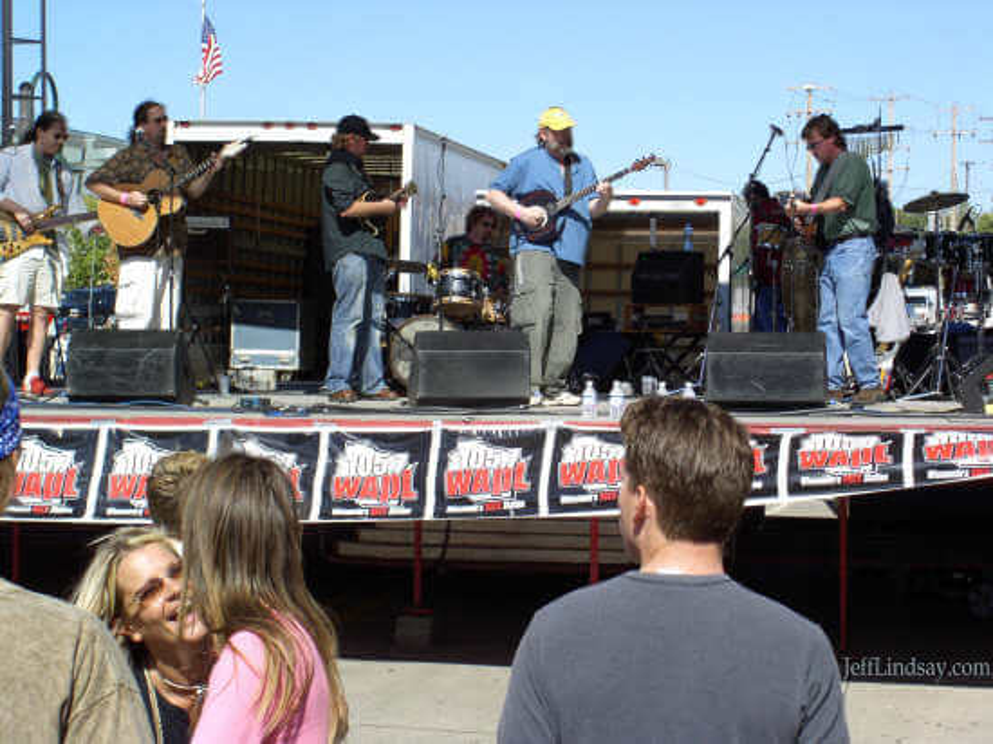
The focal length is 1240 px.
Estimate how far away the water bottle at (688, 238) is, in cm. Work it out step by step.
Edge pixels: (688, 221), (688, 251)
Actual size ≈ 32.2 cm
Size in pixels = 251 - 221 = 30 px
Distance = focal length · actual size / size in pixels = 1240 · 32.2 / 30 = 1330.9 cm
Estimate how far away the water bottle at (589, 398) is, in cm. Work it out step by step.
Edge pixels: (589, 379), (589, 416)
Actual size ≈ 22.0 cm
Size in pixels = 416 - 379 = 37 px
Distance = focal length · actual size / size in pixels = 1240 · 22.0 / 37 = 737.3 cm
